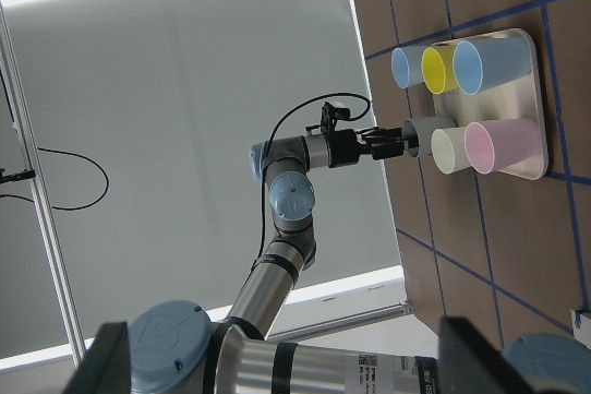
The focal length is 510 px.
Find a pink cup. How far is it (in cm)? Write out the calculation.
Position in the image: (497, 143)
Edges: (500, 120), (505, 166)
Size in the image = √((505 - 500)² + (166 - 120)²) = 46 px
Real size ≈ 6.5 cm
Depth = focal length · real size / size in the image = 510 · 6.5 / 46 = 72.1 cm
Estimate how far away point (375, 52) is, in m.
1.287
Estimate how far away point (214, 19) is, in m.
1.878
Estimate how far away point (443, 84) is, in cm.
81.0
